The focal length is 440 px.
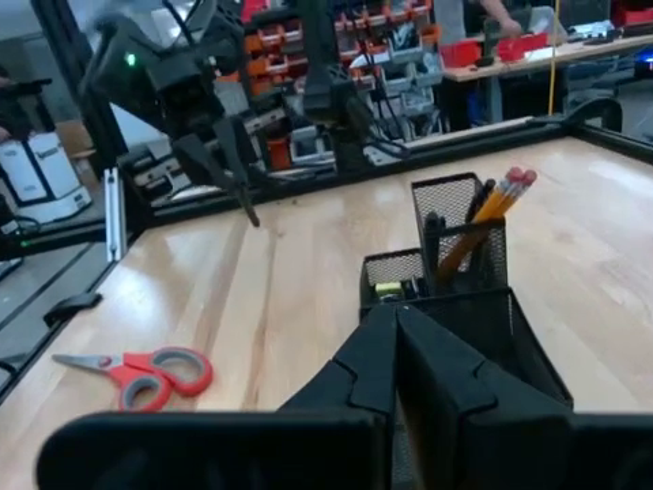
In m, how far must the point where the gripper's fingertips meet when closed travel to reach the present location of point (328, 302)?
0.31

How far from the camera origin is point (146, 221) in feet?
2.33

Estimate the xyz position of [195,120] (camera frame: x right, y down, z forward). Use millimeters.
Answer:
(-133, -127, 456)

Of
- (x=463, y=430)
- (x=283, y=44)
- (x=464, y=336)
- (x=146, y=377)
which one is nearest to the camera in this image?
(x=463, y=430)

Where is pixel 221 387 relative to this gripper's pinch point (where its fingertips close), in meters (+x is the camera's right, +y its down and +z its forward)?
(-0.096, 0.090, 0.231)

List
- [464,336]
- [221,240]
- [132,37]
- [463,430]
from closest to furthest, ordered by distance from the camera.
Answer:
[463,430] → [464,336] → [132,37] → [221,240]

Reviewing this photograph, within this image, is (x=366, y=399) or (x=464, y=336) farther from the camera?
(x=464, y=336)

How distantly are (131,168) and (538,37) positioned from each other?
2295 millimetres

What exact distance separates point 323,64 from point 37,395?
1.758 ft

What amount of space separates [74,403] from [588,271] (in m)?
0.44

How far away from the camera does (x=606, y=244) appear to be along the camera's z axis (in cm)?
39.4

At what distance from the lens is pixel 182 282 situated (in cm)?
52.0

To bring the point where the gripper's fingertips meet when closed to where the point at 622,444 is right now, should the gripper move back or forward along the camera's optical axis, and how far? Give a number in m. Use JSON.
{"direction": "back", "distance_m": 0.075}

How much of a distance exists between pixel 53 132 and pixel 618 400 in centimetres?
420.9

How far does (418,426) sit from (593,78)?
4.14 m

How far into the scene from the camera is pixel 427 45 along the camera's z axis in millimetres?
1995

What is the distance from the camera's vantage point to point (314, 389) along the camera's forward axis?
0.07m

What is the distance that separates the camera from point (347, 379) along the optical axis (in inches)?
2.65

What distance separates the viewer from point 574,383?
0.27 metres

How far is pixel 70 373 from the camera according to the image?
402 mm

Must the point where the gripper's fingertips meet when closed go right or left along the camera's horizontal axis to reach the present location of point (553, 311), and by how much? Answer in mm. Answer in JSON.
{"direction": "right", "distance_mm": 158}

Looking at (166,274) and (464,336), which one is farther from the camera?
(166,274)

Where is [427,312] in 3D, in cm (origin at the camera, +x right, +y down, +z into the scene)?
(6.9, 4.6, 29.7)

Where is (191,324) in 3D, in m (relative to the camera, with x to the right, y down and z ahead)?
(-0.130, 0.077, 0.433)

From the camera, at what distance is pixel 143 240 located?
68.2cm

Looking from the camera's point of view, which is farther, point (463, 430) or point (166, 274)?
point (166, 274)

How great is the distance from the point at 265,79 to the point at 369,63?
0.52 m
